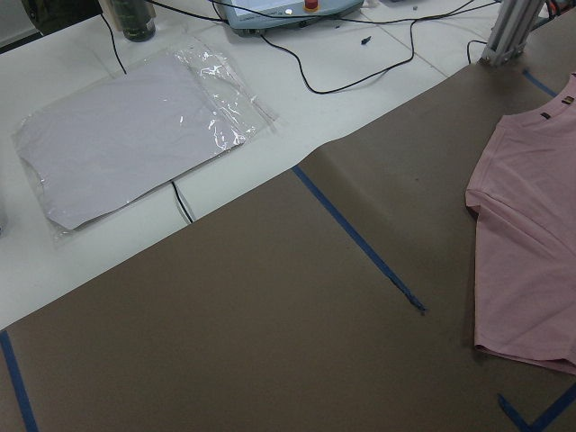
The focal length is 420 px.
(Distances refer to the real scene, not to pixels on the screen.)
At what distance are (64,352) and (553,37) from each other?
2.810ft

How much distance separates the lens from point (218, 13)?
94.5 cm

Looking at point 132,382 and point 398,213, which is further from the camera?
point 398,213

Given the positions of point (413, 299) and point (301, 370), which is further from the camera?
point (413, 299)

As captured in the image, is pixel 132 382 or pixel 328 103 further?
pixel 328 103

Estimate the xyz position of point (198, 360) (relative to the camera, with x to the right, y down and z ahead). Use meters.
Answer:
(-0.096, 0.152, 0.448)

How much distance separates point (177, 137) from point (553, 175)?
590mm

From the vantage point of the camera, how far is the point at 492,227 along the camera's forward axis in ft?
1.686

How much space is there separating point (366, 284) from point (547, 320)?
196 millimetres

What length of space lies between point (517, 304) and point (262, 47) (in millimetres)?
689

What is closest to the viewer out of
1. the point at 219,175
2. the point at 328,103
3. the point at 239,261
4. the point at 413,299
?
the point at 413,299

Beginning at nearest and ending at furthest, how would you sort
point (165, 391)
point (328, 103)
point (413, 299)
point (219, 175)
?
1. point (165, 391)
2. point (413, 299)
3. point (219, 175)
4. point (328, 103)

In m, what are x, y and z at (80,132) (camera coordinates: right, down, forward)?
(-0.378, -0.156, 0.761)

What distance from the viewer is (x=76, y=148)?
2.435 ft

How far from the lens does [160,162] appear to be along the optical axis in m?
0.721

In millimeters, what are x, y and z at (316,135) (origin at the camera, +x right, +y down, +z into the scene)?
(50, -148, 744)

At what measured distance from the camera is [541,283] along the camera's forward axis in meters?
0.476

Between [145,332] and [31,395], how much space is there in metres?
0.129

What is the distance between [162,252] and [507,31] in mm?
581

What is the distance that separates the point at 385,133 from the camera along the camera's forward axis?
23.70 inches

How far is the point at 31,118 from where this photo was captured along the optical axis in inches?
30.99

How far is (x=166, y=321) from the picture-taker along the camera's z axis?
47.1 centimetres

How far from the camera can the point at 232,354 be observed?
45.0cm
